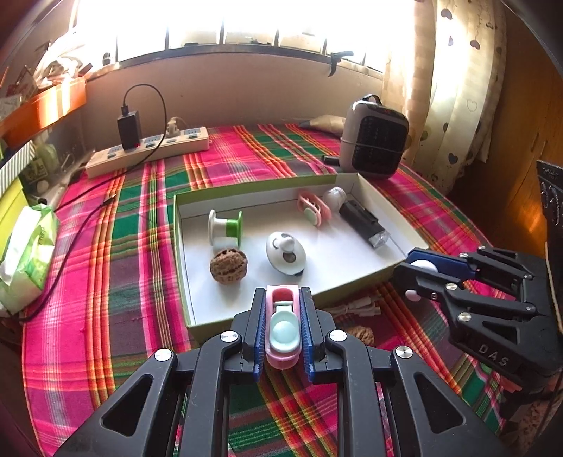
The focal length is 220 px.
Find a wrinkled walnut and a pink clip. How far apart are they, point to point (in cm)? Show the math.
Wrinkled walnut: pixel (227, 267), depth: about 17.0 cm
Pink clip: pixel (282, 348), depth: about 9.2 cm
Offset in the image plane: about 5.2 cm
Depth offset = 17.0 - 9.2 = 7.8 cm
Straight-line distance = sqrt(offset in the image plane^2 + depth offset^2) = sqrt(5.2^2 + 7.8^2) = 9.4 cm
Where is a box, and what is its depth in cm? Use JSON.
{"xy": [343, 265], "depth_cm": 21.1}
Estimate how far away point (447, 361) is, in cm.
14.1
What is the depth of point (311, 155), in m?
0.392
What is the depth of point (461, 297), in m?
0.088
